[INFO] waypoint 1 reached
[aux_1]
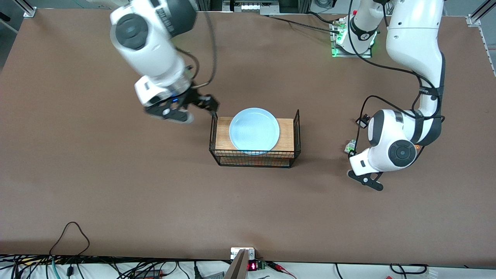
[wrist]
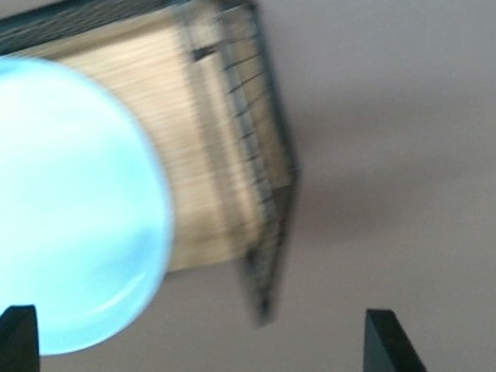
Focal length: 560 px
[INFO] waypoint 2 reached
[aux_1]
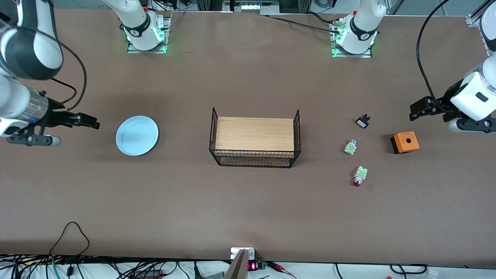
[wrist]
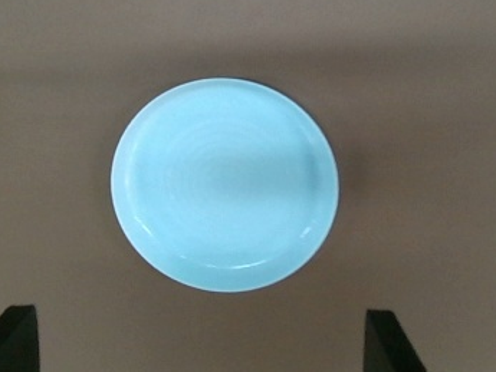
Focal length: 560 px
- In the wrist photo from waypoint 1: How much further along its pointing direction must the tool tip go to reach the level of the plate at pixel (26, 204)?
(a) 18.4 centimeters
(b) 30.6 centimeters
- a
